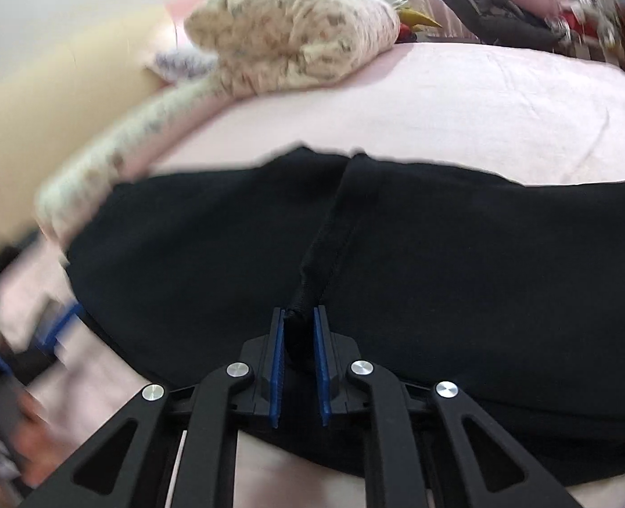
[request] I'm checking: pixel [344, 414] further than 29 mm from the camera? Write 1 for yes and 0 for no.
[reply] 1
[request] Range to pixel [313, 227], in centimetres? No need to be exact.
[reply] 21 cm.
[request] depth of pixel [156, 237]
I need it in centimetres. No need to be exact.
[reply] 24 cm.
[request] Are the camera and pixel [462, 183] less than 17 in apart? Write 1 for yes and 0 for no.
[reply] 1
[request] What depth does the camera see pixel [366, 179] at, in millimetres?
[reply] 208 mm.
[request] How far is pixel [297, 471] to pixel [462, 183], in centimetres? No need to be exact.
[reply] 21 cm.
